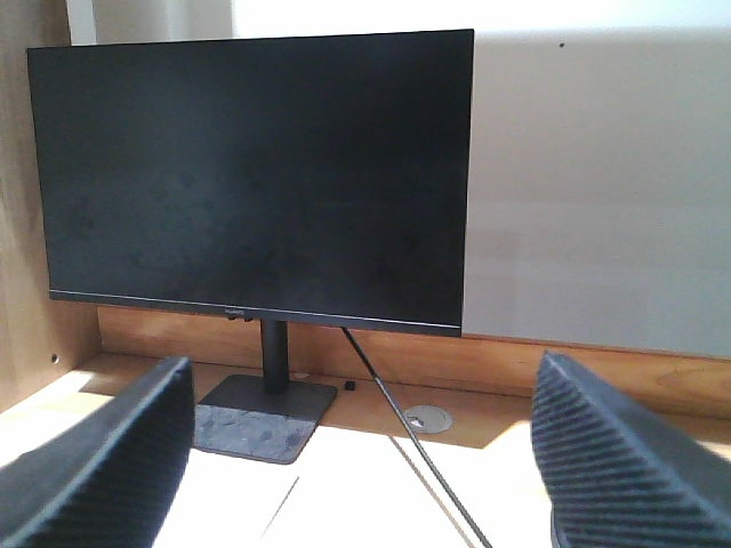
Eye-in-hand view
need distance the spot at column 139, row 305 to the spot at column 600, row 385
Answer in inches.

27.3 in.

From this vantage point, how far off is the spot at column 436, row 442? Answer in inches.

27.6 in.

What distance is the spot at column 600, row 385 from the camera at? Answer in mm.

102 mm.

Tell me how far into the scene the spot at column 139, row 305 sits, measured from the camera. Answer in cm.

71.4 cm.

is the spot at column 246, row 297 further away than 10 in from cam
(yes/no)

Yes.

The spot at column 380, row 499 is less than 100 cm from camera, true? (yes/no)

Yes.

